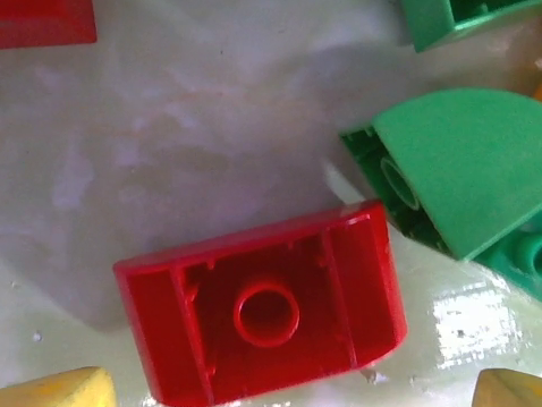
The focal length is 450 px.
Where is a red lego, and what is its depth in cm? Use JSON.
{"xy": [291, 303], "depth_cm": 9.0}
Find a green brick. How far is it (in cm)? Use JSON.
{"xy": [463, 162], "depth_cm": 8.0}
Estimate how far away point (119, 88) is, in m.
0.10
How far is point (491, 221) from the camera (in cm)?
8.1
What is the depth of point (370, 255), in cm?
9.4
